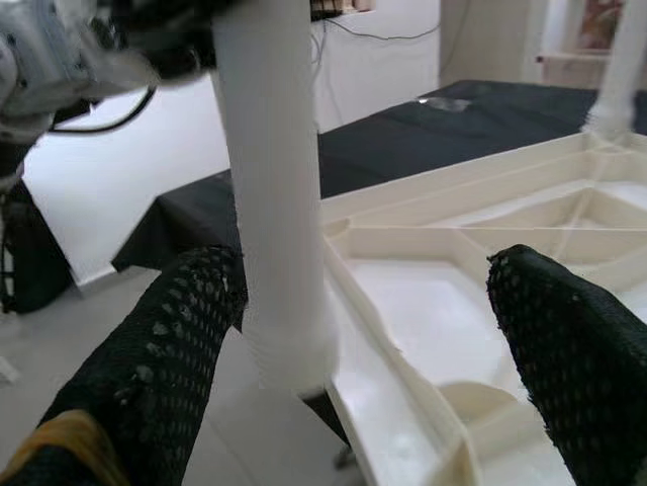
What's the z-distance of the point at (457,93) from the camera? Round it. About 0.89 m
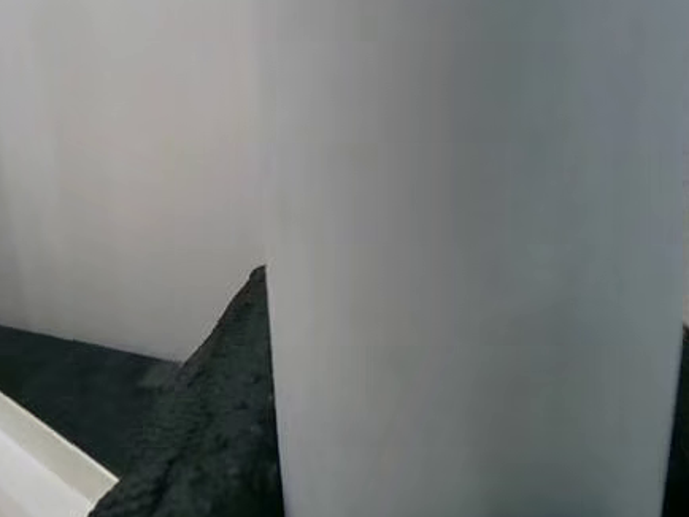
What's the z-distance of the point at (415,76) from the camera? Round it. About 0.05 m
